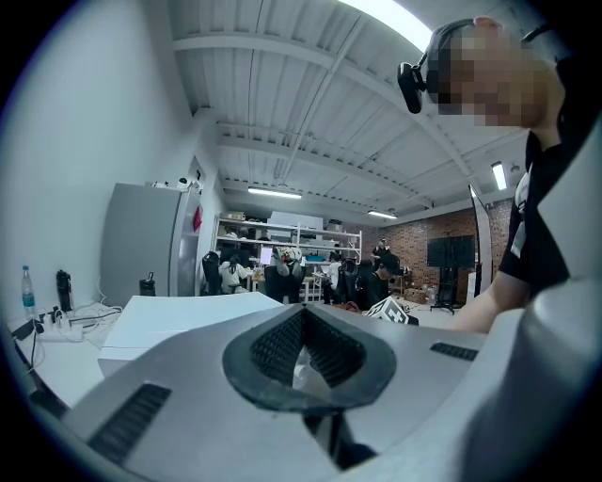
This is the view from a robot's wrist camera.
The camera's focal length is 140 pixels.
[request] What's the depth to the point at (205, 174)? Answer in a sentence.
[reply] In camera coordinates, the point at (205, 174) has a depth of 1.66m.
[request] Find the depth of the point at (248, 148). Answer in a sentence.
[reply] The depth at the point at (248, 148) is 1.94m.
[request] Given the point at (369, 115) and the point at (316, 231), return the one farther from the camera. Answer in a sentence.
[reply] Comparing the point at (369, 115) with the point at (316, 231), the object at greater depth is the point at (316, 231).
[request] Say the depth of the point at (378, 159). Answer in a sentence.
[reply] The range from the camera to the point at (378, 159) is 2.21m.
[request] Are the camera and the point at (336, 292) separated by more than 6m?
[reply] No
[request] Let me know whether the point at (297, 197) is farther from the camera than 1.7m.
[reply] Yes
